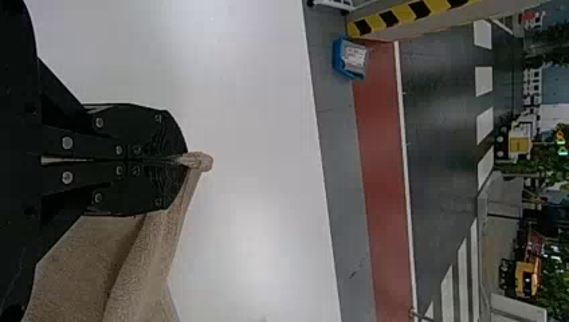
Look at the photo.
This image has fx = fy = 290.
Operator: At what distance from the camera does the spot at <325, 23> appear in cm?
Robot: 188 centimetres
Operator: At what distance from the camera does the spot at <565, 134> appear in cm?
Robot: 756 centimetres
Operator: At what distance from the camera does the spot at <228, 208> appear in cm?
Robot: 38 centimetres
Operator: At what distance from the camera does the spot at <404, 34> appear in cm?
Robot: 233 centimetres
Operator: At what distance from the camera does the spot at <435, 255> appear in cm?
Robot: 375 centimetres
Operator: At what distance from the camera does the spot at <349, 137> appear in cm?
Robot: 212 centimetres
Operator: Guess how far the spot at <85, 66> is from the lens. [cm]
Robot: 26 centimetres
